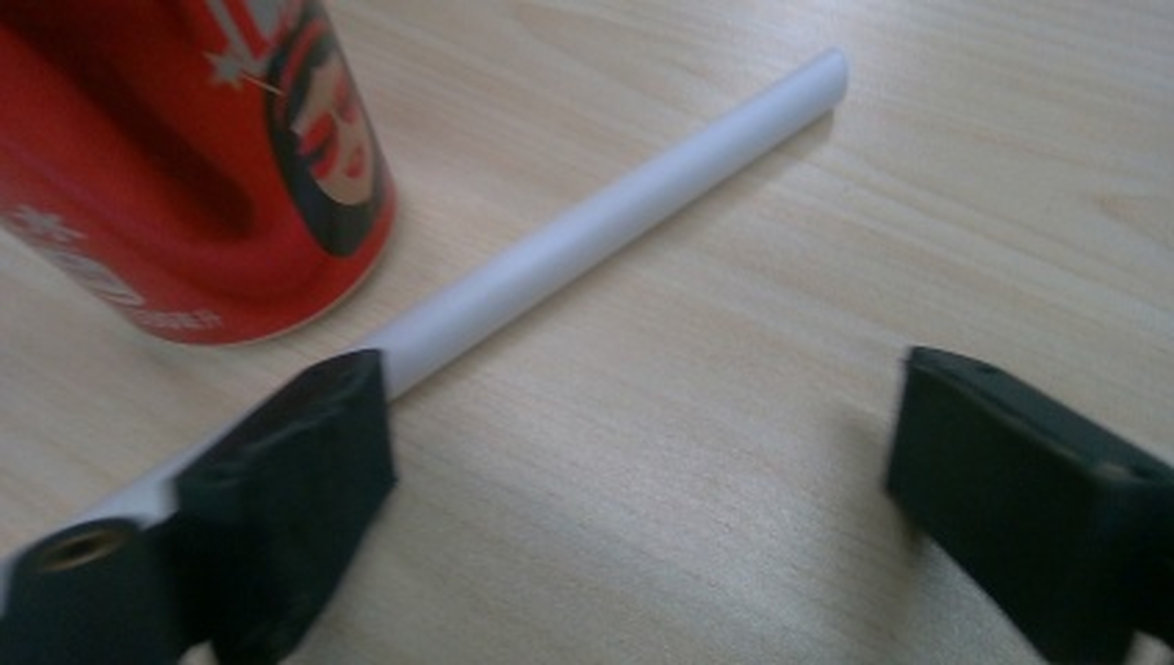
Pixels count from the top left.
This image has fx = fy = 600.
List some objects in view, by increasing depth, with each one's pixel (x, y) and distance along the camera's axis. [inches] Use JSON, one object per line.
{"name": "red can", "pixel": [209, 170], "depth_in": 3.1}
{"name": "white plastic tube", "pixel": [441, 328], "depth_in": 4.2}

